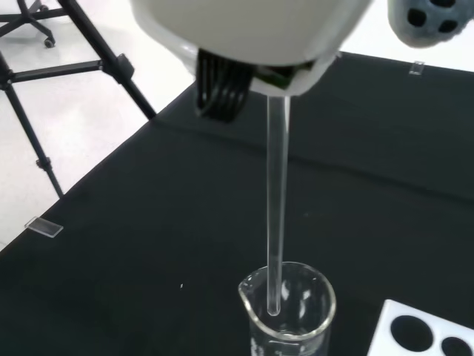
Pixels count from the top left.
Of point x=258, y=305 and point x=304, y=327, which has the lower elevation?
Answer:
point x=304, y=327
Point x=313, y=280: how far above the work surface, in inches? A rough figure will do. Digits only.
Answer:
4
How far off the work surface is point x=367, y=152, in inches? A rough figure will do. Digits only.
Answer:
0
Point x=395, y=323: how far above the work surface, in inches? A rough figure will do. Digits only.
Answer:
3
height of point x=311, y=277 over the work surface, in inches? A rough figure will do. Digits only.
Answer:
4
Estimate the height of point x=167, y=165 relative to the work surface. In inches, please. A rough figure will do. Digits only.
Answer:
0
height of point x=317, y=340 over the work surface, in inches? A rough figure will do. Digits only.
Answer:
3
